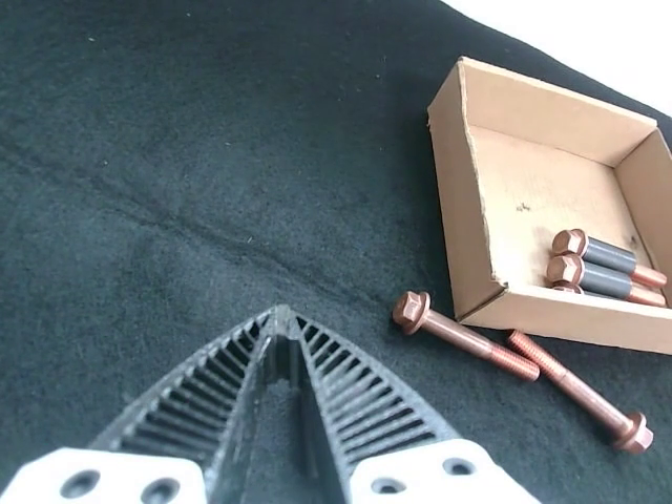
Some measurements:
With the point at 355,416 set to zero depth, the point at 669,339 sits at 0.15 m.
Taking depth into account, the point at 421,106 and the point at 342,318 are 0.16 m apart.
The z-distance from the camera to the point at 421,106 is 0.30 m.
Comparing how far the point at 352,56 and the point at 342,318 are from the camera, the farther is the point at 352,56.
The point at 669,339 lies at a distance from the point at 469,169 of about 0.13 m.
